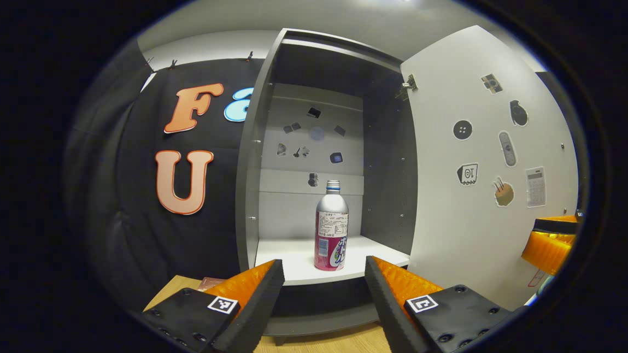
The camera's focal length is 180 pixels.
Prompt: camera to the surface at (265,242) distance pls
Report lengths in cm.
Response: Maybe 47.2 cm.

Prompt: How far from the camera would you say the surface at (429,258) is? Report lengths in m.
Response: It's about 0.267 m away.

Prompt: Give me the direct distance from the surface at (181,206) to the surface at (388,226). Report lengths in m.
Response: About 0.798 m.

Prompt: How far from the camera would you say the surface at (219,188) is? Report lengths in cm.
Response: It's roughly 63.1 cm from the lens.

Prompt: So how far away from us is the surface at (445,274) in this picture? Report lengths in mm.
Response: The surface at (445,274) sits about 214 mm away.

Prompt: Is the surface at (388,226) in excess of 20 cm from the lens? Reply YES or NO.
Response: YES

